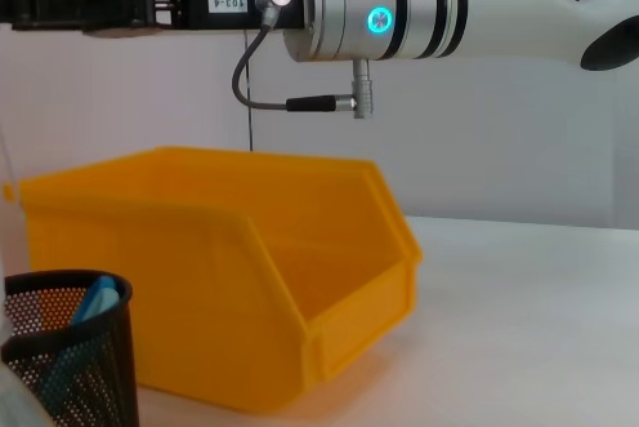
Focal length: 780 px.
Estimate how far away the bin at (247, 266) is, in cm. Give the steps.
True span ≈ 22.7 cm
Edge pixels: (32, 267), (416, 294)
Apparent span = √((416 − 32)² + (294 − 267)²) = 385 px
Depth = focal length × true span / apparent span = 780 × 22.7 / 385 = 46.0 cm
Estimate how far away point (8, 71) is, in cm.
55.7
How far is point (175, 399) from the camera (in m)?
0.451
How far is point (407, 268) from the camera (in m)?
0.494
